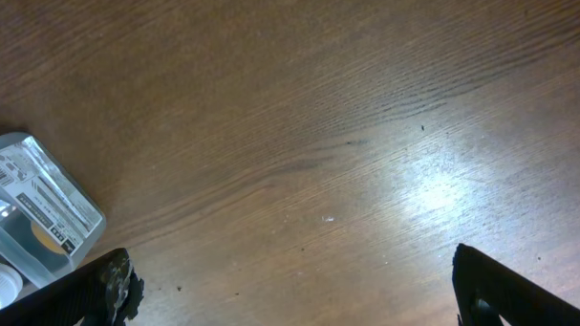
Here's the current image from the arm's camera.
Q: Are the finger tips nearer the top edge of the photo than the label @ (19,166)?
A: no
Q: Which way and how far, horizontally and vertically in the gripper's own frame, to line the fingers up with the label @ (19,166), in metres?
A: left: 0.196 and down: 0.033
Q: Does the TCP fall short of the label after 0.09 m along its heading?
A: yes
